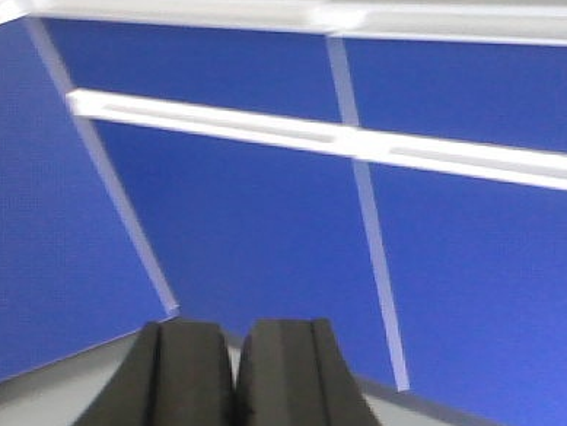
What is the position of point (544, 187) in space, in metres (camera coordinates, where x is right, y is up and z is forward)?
(0.233, 0.023, 0.664)

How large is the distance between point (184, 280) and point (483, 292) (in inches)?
19.35

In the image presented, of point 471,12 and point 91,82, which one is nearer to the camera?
point 471,12

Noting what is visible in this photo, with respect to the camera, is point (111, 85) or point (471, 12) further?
point (111, 85)

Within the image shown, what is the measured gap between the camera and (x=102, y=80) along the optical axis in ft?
2.778

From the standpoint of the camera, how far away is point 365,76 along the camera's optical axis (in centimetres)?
66.0

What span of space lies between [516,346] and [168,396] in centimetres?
81.2

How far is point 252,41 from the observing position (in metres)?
0.691

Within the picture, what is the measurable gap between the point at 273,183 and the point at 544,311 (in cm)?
32.0

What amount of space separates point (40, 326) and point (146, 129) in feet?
1.379

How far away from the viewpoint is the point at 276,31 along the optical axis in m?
0.663

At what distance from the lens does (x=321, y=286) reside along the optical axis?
951 mm

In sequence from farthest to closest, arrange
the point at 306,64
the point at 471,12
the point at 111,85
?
the point at 111,85 → the point at 306,64 → the point at 471,12

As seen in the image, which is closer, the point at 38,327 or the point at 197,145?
the point at 197,145

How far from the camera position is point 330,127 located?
2.393 ft

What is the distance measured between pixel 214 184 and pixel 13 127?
0.854ft

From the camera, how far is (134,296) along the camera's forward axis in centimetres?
114.6

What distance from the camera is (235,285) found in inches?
41.76

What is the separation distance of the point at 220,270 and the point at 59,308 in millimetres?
267

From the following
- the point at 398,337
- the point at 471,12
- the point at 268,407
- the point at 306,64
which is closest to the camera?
the point at 268,407

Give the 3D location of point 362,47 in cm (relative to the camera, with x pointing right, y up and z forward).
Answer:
(6.9, 14.6, 63.7)

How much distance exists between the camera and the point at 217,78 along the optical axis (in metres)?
0.758

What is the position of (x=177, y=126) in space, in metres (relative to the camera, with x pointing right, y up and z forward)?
(-0.127, 0.104, 0.848)
